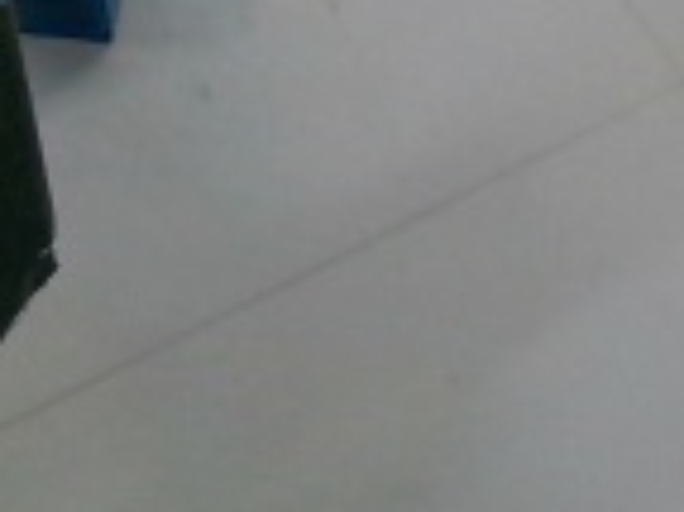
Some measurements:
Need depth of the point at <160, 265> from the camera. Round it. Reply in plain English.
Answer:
Its depth is about 19 cm.
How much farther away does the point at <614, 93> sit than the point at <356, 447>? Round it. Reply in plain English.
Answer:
Roughly 3 cm farther from the camera.
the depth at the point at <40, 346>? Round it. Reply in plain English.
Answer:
The camera is 19 cm from the point at <40, 346>.
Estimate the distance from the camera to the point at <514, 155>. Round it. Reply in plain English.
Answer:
About 21 cm from the camera.
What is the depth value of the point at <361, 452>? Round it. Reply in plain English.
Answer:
Roughly 18 cm.
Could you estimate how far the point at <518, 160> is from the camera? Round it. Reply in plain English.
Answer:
I'd say 21 cm.
